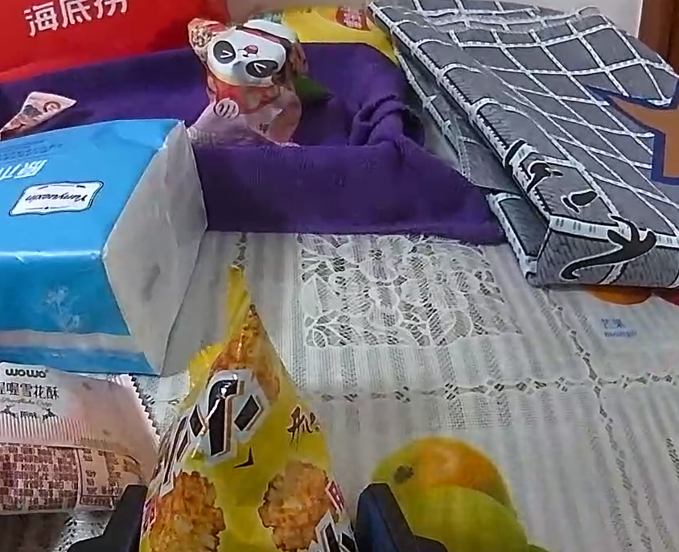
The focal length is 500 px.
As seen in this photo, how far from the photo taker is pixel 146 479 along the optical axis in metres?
0.115

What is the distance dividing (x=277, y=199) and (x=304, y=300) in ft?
0.162

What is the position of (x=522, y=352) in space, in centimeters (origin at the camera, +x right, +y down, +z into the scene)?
(6.4, 2.4, 16.3)

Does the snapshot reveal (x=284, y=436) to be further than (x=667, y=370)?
No

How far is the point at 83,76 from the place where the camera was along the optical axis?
0.352 meters

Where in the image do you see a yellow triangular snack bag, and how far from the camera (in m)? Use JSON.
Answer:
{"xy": [248, 508], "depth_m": 0.082}

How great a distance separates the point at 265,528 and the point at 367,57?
0.323 meters

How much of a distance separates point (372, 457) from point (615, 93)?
35.4 cm

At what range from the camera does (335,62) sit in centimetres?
34.8

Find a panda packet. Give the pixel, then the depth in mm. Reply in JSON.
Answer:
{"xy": [257, 66], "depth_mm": 224}

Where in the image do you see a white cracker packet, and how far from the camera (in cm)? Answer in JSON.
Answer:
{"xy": [7, 452], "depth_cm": 9.2}

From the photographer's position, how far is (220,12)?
0.376m

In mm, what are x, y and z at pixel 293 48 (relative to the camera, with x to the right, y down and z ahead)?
(-19, -118, 236)

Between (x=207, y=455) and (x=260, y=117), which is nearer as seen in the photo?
(x=207, y=455)

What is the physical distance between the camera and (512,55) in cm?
36.2

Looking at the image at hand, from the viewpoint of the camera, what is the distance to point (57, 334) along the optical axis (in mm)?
132

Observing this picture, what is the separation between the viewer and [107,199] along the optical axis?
0.127 meters

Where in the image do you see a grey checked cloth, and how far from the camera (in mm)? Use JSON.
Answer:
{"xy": [611, 146], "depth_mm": 264}

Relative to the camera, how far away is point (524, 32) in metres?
0.379

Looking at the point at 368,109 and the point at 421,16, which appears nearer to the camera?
the point at 368,109

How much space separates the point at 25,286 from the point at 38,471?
5.3 cm
